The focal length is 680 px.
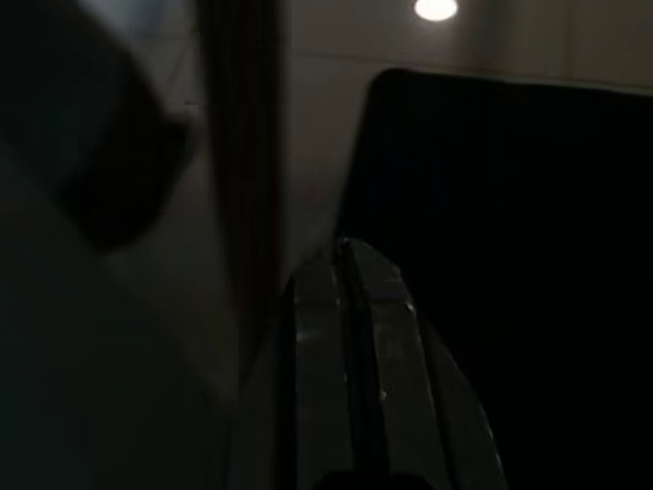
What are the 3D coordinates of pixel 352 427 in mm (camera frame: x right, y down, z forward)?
(3, 19, 74)

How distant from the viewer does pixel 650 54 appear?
87.3 centimetres

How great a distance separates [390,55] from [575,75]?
239 mm

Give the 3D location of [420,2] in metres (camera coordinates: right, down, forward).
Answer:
(0.137, -0.351, 0.964)

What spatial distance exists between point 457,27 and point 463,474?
93.2 centimetres

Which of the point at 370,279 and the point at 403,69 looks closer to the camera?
the point at 370,279

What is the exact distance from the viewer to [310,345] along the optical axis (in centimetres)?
8.0

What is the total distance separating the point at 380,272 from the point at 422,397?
2.0 cm

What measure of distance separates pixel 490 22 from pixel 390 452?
0.944 meters

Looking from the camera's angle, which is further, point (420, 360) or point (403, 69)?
point (403, 69)

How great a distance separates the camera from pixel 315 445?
72mm

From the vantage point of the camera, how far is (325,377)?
3.05 inches

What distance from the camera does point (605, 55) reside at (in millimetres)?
878

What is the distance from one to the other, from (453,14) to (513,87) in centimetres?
16.3

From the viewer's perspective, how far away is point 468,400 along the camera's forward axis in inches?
3.13

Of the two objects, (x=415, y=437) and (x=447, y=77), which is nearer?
(x=415, y=437)

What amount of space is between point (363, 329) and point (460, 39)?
90.0cm

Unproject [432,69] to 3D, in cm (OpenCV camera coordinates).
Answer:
(14.1, -23.4, 89.5)

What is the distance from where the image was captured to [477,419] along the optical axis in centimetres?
7.8

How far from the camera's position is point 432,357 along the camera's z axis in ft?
0.271

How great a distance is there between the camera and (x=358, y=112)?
34.10 inches
